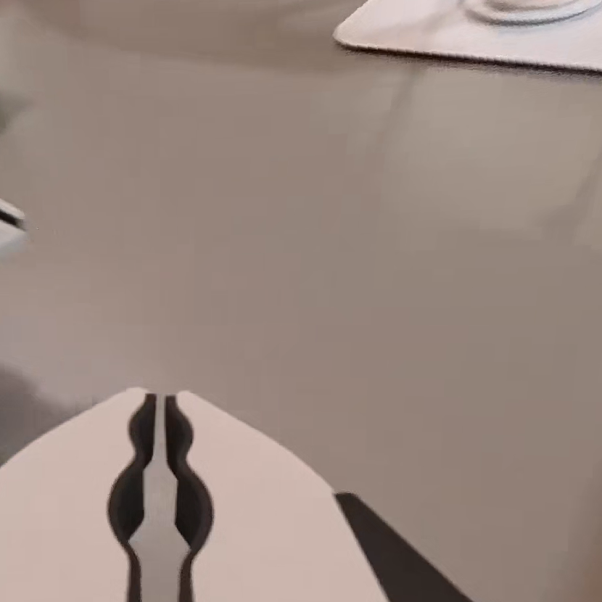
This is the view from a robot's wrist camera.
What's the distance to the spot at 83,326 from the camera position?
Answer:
286 millimeters
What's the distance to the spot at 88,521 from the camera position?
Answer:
79 millimeters
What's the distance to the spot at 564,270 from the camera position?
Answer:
300 millimeters
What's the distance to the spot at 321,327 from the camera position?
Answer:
280 millimeters
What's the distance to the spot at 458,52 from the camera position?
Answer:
453 millimeters
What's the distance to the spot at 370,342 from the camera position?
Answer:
272 millimeters
